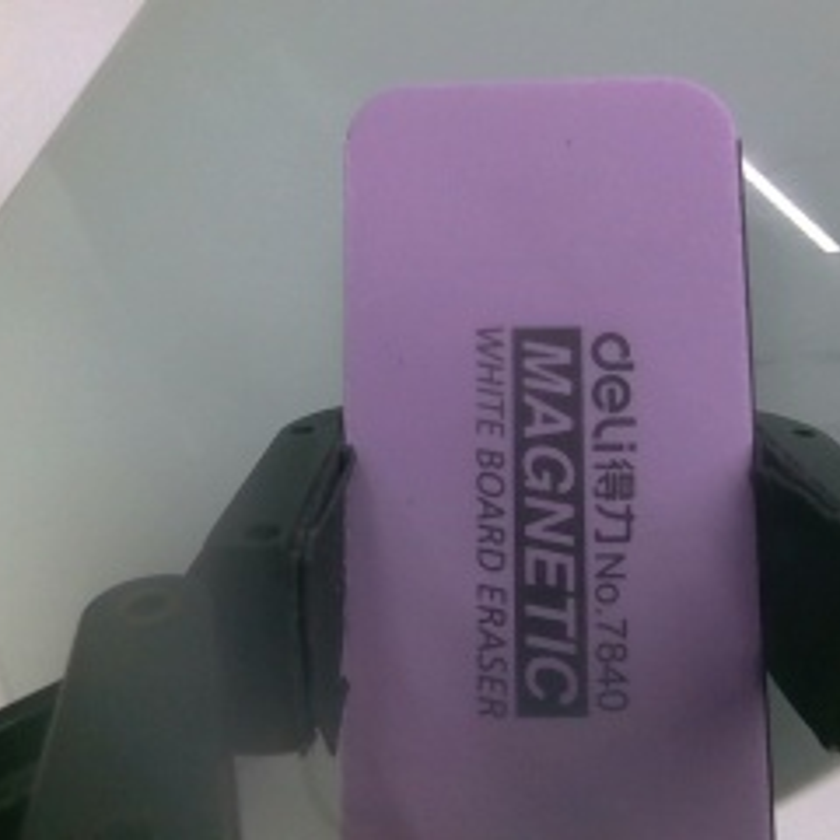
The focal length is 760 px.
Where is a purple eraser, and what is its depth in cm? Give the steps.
Position in the image: (554, 670)
Opposite edges: (358, 460), (747, 460)
Size in the image = 747 - 358 = 389 px
Physical size ≈ 4.4 cm
Depth = focal length · physical size / size in the image = 760 · 4.4 / 389 = 8.6 cm
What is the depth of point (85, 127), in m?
0.191
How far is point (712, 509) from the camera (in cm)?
8.6
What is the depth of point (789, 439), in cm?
8.8
